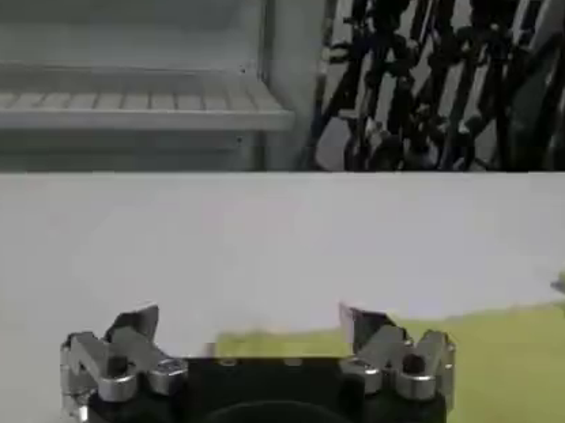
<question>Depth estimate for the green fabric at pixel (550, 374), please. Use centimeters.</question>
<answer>29.2 cm</answer>
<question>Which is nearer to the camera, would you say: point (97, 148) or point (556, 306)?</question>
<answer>point (556, 306)</answer>
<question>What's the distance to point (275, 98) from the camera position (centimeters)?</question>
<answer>108.9 cm</answer>
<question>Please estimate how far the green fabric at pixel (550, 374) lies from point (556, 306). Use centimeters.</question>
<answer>8.6 cm</answer>
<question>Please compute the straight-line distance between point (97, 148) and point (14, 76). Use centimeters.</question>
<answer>28.4 cm</answer>
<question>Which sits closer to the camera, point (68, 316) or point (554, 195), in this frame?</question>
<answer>point (68, 316)</answer>
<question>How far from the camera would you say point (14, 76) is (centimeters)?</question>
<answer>102.4 cm</answer>
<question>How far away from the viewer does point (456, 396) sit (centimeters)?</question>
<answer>27.0 cm</answer>
